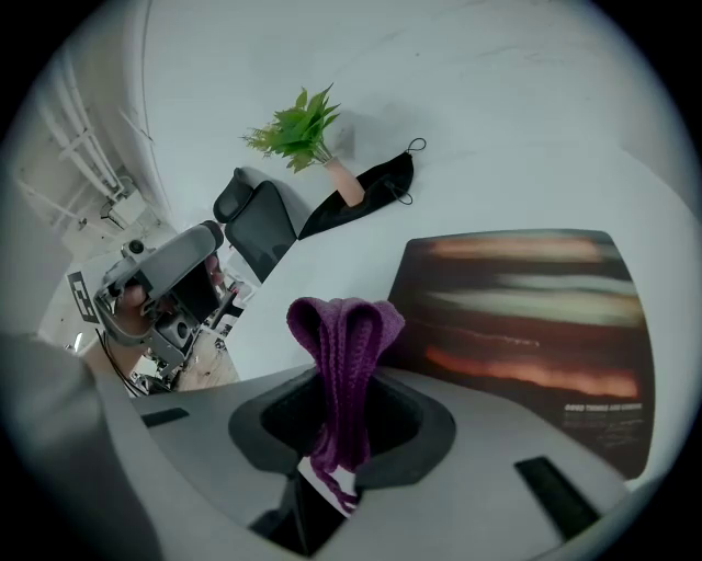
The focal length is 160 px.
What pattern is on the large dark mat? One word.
Streaks

Next: depth of pixel (482, 302) minus depth of pixel (272, 399). Report lengths in mm. Answer in JSON.
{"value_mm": 52}

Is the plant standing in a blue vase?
No, the vase is pinkish-tan.

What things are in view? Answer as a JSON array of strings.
["green plant in a vase", "black item with loops", "office chair", "knitted item", "dark mat with light streaks", "white table", "gripper", "handheld device"]

